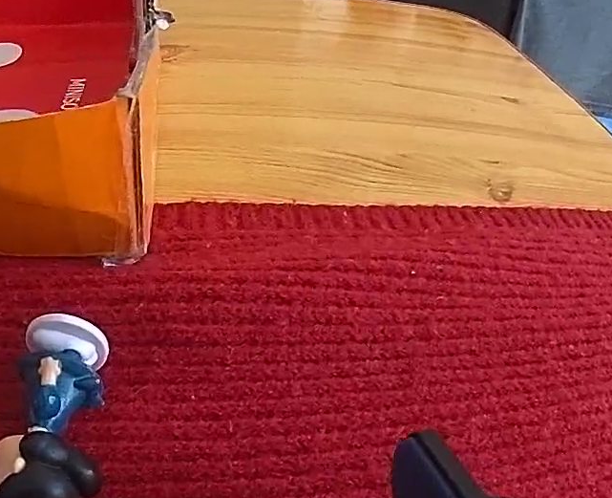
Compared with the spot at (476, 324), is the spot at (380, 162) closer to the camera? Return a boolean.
False

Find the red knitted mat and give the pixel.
(355, 425)

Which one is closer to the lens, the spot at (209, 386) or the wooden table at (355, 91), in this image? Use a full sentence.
In the comparison between the spot at (209, 386) and the wooden table at (355, 91), the closer to the camera is the spot at (209, 386).

